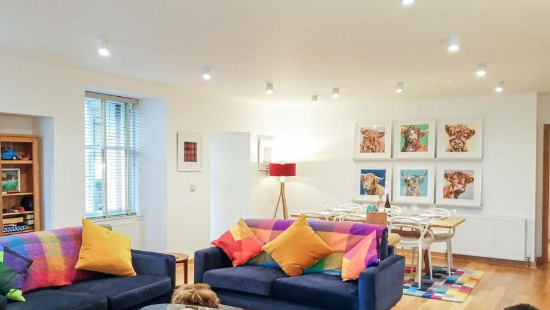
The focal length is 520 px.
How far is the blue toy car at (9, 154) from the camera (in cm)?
535.9
